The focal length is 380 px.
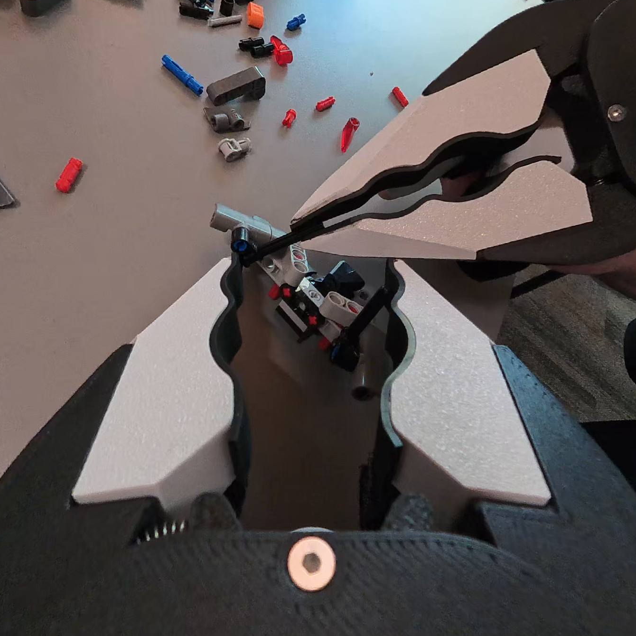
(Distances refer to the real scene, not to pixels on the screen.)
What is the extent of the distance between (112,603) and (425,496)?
0.159 feet

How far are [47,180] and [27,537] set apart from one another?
0.14 meters

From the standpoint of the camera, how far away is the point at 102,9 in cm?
18.5

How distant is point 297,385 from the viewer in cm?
16.4

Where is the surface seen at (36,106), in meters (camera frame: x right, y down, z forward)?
(-0.118, -0.089, 0.155)

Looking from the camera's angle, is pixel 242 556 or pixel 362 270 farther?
pixel 362 270

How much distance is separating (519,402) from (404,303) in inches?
1.52

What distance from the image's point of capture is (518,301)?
1.46 m

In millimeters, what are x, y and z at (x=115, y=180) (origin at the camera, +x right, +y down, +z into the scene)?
(-86, -59, 159)

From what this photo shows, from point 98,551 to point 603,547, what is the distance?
71mm

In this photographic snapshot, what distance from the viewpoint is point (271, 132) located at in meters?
0.21

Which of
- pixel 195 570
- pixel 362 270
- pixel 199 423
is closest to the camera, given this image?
pixel 195 570

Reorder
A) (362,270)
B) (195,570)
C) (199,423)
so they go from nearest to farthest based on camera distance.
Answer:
1. (195,570)
2. (199,423)
3. (362,270)

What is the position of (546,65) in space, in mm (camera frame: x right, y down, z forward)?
(79, -88, 128)

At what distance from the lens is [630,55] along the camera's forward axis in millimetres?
123

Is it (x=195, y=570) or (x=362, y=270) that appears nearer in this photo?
(x=195, y=570)

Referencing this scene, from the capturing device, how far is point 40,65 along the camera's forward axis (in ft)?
0.53

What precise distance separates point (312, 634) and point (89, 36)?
0.24 metres

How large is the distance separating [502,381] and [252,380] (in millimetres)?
99

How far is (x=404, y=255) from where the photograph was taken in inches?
5.50

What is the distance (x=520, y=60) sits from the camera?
0.13 m

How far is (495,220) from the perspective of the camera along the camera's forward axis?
0.433 feet

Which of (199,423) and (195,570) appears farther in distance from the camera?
(199,423)
